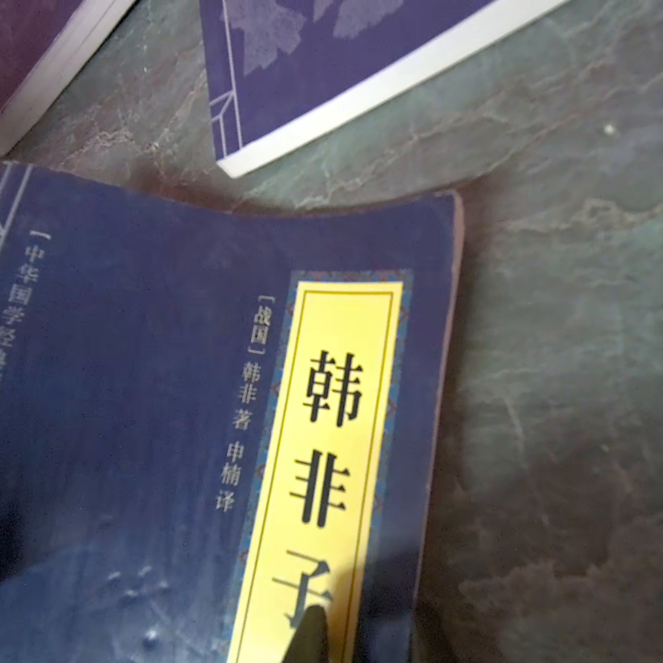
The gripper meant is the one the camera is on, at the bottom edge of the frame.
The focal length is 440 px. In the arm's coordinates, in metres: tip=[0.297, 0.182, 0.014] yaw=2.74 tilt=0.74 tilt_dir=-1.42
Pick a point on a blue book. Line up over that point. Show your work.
Blue book: pixel (171, 402)
Spot straight below the gripper: (373, 639)
Gap right in the picture ≈ -0.054 m
Gap up in the picture ≈ 0.050 m
Picture right, in the arm's axes = (cos(yaw), sin(yaw)) = (cos(2.74), sin(2.74)) = (-0.920, 0.391)
Picture up, in the arm's axes = (-sin(yaw), cos(yaw)) = (-0.391, -0.920)
Move = gap right · picture right + gap up · picture up = -0.054 · (-0.920, 0.391) + 0.050 · (-0.391, -0.920) = (0.030, -0.067) m
Target = tip + move = (0.297, 0.182) + (0.030, -0.067) = (0.327, 0.115) m
Length of the move = √(0.030² + (-0.067)²) = 0.073 m
Lined up before moving (within 0.02 m)? 0.073 ≥ 0.02, so no
